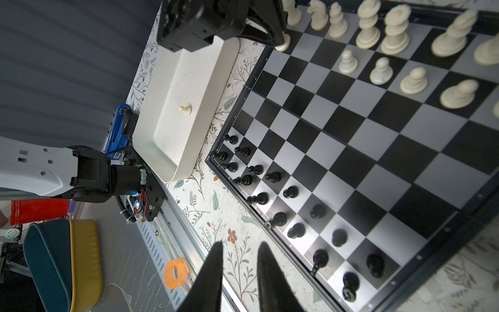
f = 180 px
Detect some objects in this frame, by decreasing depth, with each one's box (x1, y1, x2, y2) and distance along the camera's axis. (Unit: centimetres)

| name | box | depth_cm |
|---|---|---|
| yellow bin | [70, 219, 103, 312] | 44.8 |
| black chess piece | [246, 192, 269, 205] | 20.6 |
| black chess piece | [283, 186, 298, 198] | 18.8 |
| black chess piece | [287, 223, 306, 239] | 17.9 |
| white chess piece | [328, 2, 348, 38] | 17.8 |
| white chess piece | [339, 50, 358, 74] | 16.9 |
| black chess piece | [311, 249, 329, 276] | 16.4 |
| chessboard | [206, 6, 499, 312] | 16.1 |
| black chess piece | [332, 229, 348, 247] | 16.1 |
| white chess piece | [356, 0, 380, 49] | 15.9 |
| white chess piece | [370, 57, 393, 85] | 15.2 |
| black chess piece | [342, 272, 360, 302] | 15.0 |
| white chess piece | [381, 4, 411, 55] | 14.6 |
| black chess piece | [366, 254, 385, 278] | 14.2 |
| white chess piece | [400, 67, 428, 94] | 13.2 |

